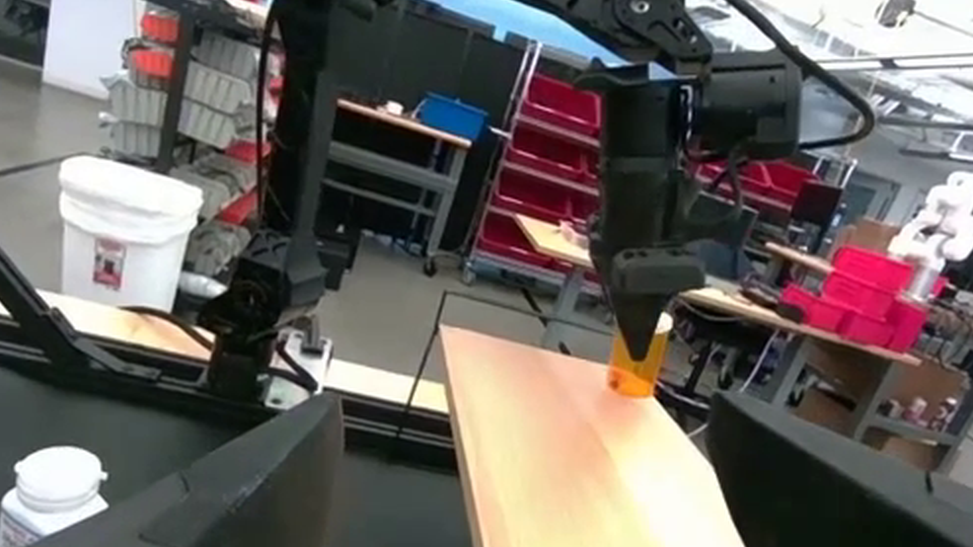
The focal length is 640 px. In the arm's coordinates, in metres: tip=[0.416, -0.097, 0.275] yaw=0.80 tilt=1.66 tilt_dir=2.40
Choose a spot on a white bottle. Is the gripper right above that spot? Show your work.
White bottle: at (54, 500)
Spot straight below the gripper: below the image
Gap right in the image ≈ -0.178 m
Gap up in the image ≈ 0.201 m
Image right, in the arm's axes = (cos(yaw), sin(yaw)) = (cos(0.80), sin(0.80)) = (0.697, 0.717)
Image up, in the arm's axes = (-sin(yaw), cos(yaw)) = (-0.717, 0.697)
Move = gap right × image right + gap up × image up = -0.178 × (0.697, 0.717) + 0.201 × (-0.717, 0.697) = (-0.268, 0.012) m
Target = tip + move = (0.416, -0.097) + (-0.268, 0.012) = (0.148, -0.085) m
Length of the move = √((-0.268)² + 0.012²) = 0.268 m
Lined up (within 0.02 m)? 0.268 ≥ 0.02, so no
